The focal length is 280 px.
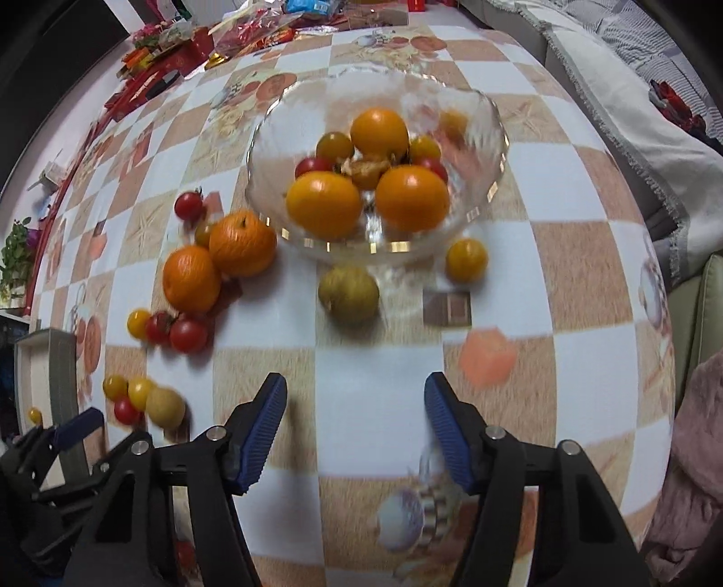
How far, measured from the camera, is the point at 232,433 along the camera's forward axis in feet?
0.252

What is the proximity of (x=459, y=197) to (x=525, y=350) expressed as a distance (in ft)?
0.293

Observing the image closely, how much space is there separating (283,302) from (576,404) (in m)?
0.170

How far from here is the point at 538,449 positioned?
68 mm

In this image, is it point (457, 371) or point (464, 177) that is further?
point (464, 177)

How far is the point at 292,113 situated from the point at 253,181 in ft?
0.182

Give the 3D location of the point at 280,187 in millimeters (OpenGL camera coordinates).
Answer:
(-40, 65, -135)

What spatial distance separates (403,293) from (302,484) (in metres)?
0.112

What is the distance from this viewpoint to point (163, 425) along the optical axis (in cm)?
12.2

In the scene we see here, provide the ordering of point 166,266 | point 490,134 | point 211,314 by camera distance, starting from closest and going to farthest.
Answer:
point 490,134, point 166,266, point 211,314

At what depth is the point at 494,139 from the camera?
0.102m

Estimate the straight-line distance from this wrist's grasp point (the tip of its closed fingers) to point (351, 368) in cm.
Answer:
0.8

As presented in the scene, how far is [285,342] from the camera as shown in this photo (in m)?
0.140

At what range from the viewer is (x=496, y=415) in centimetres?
11.6

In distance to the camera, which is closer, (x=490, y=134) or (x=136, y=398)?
(x=490, y=134)

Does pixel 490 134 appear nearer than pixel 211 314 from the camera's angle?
Yes

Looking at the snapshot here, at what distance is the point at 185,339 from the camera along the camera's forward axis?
0.433 ft

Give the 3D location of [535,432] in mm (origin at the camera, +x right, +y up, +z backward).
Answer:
(92, -63, -109)

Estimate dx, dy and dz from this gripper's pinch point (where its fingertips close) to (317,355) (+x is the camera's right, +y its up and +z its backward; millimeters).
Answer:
(-19, 13, -7)

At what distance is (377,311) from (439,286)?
0.111 ft

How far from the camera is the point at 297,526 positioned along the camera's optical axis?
0.115 meters

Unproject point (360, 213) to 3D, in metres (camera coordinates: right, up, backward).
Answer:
(0.003, 0.046, -0.130)

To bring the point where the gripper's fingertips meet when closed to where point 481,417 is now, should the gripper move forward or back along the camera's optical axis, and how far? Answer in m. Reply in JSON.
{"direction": "back", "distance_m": 0.046}

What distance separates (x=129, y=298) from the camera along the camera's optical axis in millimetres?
166

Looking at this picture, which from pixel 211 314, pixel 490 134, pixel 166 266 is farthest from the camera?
pixel 211 314

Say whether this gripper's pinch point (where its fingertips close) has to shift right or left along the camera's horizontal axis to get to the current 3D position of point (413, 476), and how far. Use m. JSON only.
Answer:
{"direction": "right", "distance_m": 0.028}

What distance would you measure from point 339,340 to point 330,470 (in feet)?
0.220
